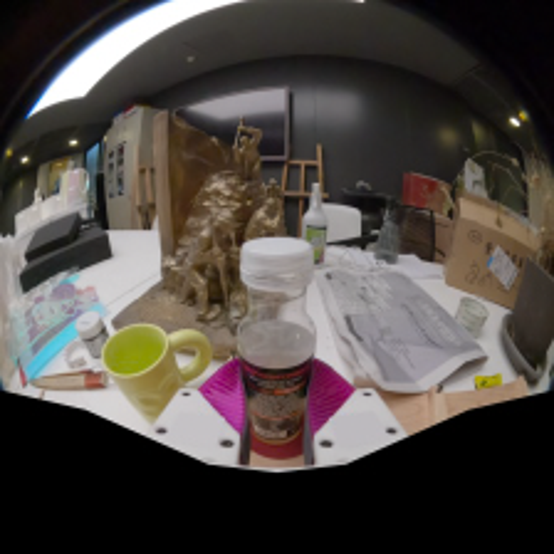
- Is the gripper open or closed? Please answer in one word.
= Open
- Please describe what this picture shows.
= The picture shows a cluttered white table in a dark-walled room, with a jar in front of the gripper, a mug, a bronze-coloured sculpture, a newspaper and a cardboard box.
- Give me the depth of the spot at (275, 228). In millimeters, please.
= 397
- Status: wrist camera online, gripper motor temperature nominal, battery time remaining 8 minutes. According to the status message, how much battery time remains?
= The remaining battery time is 8 minutes.
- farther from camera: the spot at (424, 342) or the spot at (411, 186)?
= spot at (411, 186)
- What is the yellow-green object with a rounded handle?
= A mug.
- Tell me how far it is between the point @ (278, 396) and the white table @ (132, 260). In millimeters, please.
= 744
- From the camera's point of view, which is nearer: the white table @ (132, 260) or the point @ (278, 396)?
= point @ (278, 396)
